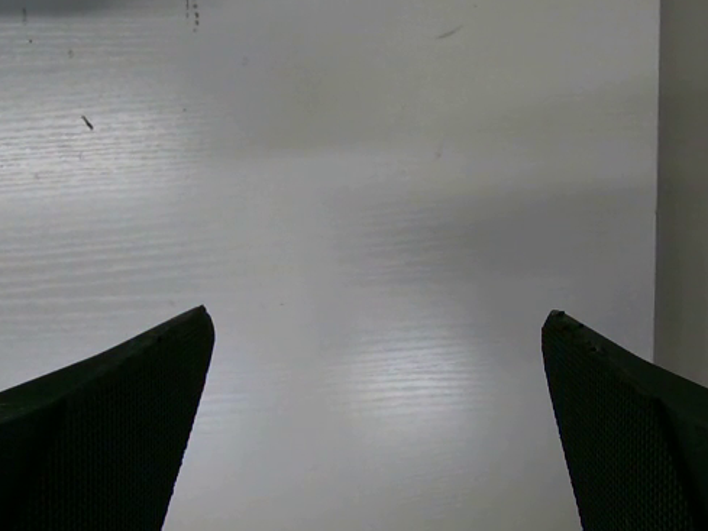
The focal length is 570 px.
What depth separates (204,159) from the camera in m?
0.271

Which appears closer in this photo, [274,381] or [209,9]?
[209,9]

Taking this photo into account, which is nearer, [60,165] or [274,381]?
[60,165]

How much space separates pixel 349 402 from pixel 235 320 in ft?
0.241

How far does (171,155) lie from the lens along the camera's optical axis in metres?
0.269

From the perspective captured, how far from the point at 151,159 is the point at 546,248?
0.201m

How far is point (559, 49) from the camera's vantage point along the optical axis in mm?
272

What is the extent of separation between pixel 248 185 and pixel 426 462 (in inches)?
6.91

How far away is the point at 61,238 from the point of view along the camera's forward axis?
27.3 cm

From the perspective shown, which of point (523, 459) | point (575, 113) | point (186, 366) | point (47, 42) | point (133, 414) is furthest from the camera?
point (523, 459)

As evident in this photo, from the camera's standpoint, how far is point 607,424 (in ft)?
0.325

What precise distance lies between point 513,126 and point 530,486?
20.2 centimetres

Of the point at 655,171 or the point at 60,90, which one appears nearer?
the point at 60,90

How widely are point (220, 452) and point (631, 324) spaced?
23.2cm

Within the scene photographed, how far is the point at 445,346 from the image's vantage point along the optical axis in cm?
29.9

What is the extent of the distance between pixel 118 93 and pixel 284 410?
0.172 metres

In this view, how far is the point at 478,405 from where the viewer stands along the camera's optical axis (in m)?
0.308

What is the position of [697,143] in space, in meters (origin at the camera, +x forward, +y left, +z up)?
(0.280, -0.179, 0.064)

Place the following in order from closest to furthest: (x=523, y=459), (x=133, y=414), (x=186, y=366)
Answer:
(x=133, y=414) < (x=186, y=366) < (x=523, y=459)

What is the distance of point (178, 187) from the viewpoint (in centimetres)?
27.3

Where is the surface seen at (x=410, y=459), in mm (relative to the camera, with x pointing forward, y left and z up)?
(311, -31, -106)

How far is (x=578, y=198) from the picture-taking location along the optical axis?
11.37 inches

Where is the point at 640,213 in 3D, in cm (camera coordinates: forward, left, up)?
(29.3, -15.4, 2.8)
